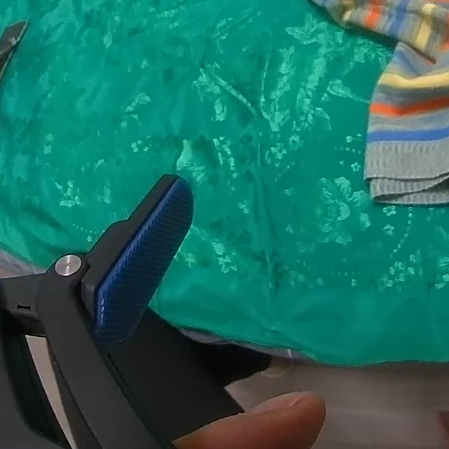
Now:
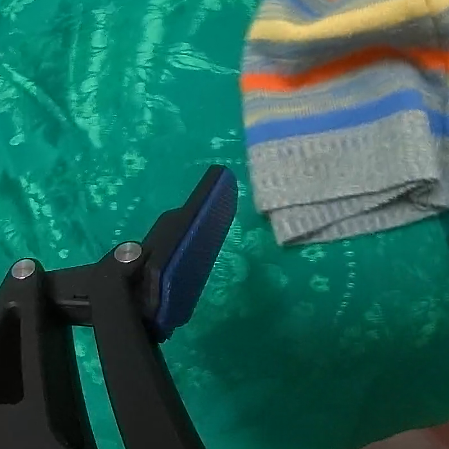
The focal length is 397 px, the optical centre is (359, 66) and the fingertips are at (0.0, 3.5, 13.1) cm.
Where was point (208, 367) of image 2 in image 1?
[304, 272]
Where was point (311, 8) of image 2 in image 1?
[417, 69]
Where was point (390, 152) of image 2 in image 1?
[443, 156]
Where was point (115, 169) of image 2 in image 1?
[283, 144]
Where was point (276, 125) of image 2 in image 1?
[385, 133]
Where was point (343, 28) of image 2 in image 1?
[429, 84]
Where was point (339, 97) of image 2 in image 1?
[424, 123]
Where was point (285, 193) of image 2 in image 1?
[381, 170]
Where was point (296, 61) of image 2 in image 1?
[402, 99]
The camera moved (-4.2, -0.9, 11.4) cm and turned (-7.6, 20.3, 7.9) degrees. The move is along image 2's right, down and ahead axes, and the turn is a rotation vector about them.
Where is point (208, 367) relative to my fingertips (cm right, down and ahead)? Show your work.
Match in image 1: (304, 272)
Lens distortion: too large to triangulate
Depth ≈ 12.0 cm
Right of the camera ≈ -6.2 cm
Down from the camera ≈ 12.4 cm
Offset = (right, down, depth) − fingertips = (-6.2, 12.4, 12.0) − (0.0, 3.5, 13.1) = (-6.2, 8.9, -1.1) cm
Between the fingers? no
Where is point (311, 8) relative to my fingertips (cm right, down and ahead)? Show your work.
Match in image 1: (417, 69)
Lens distortion: small
With the camera's turn undone = (417, 69) rotated by (7.6, -20.3, -7.9) degrees = (271, 17)
Shift in x = 271 − 311 = -40 px
Pixels from centre = 271 − 359 = -88 px
Depth = (focal length × move right − pixels from centre × move ahead) / shift = (397 × (-4.2) − (-88) × 11.4) / (-40) = (-1667.4 − (-1003.2)) / (-40) = -664.2 / (-40) = 16.6 cm
Right of the camera = (x − centre x) × depth / focal length = (311 − 359) × 16.6 / 397 = -2.0 cm
Down from the camera = (y − centre y) × depth / focal length = (8 − 66) × 16.6 / 397 = -2.4 cm
Offset = (right, down, depth) − fingertips = (-2.0, -2.4, 16.6) − (0.0, 3.5, 13.1) = (-2.0, -5.9, 3.5) cm
Between the fingers? no
